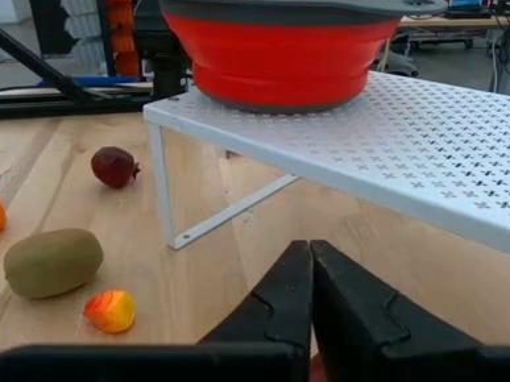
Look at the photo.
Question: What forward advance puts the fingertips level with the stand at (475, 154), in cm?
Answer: 14.3 cm

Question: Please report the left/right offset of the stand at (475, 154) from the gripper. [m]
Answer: 0.111 m to the right

